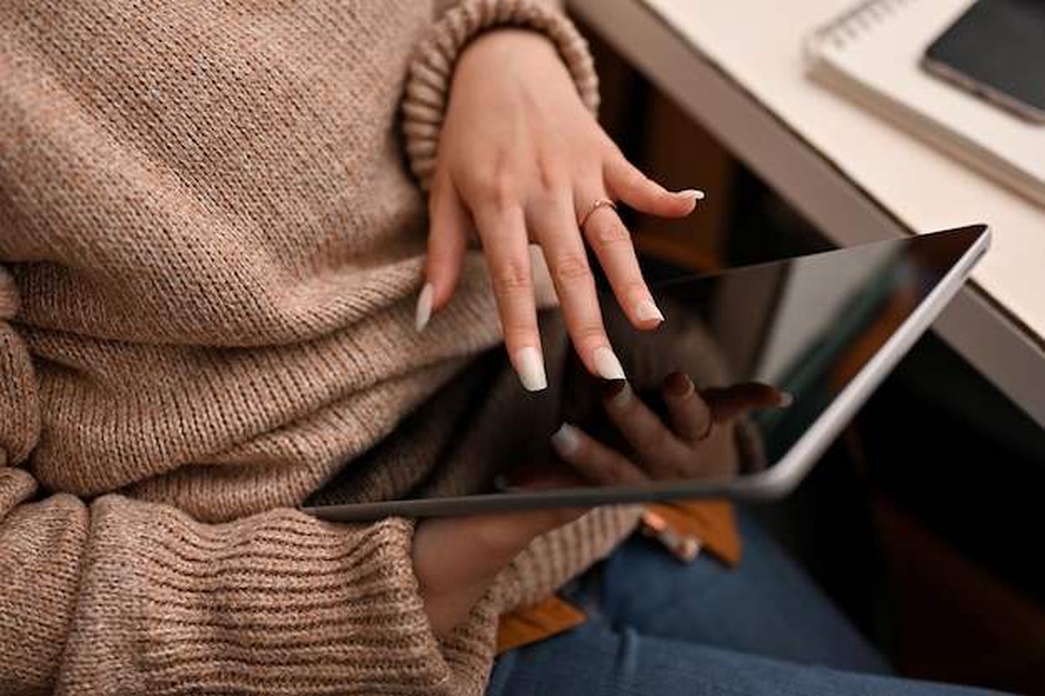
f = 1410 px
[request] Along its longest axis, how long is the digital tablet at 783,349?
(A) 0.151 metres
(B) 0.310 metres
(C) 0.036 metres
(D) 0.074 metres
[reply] B
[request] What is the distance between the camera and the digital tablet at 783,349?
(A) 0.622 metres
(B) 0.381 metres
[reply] A
